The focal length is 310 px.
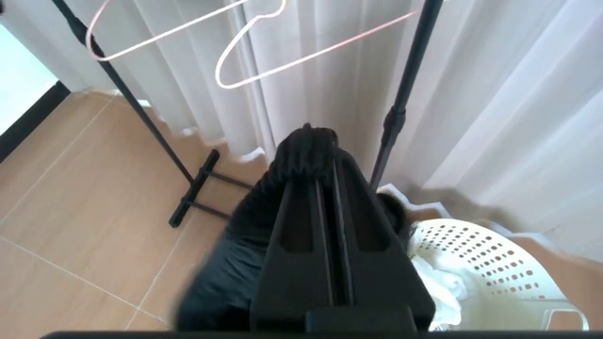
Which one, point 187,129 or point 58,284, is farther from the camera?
point 187,129

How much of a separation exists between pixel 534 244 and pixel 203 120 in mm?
1454

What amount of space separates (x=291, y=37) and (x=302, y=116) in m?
0.318

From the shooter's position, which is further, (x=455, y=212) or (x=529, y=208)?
(x=455, y=212)

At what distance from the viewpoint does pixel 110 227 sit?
1321mm

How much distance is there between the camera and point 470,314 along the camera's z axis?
1.064 metres

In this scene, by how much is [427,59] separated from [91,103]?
1820mm

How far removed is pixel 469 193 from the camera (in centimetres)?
107.8

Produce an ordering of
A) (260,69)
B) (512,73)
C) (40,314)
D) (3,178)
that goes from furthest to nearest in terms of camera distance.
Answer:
(3,178) > (40,314) > (260,69) > (512,73)

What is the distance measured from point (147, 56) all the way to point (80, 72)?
68.7 centimetres

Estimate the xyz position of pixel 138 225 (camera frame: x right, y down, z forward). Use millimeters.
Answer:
(-710, 239, 1323)

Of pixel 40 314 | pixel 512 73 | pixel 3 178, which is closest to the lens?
pixel 512 73

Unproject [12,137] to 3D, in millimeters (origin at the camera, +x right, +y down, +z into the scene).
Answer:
(-1477, -173, 1529)

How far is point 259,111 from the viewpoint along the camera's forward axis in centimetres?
104.3

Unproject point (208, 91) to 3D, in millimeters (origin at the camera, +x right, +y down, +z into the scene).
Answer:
(-352, -300, 1155)

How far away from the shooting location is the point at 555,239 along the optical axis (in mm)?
1118

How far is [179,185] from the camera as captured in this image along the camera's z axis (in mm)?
1422

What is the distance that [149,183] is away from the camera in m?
1.434

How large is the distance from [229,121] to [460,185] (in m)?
0.899

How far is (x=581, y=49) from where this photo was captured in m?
0.553

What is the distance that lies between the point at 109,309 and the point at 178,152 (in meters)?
0.732

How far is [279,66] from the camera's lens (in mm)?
879
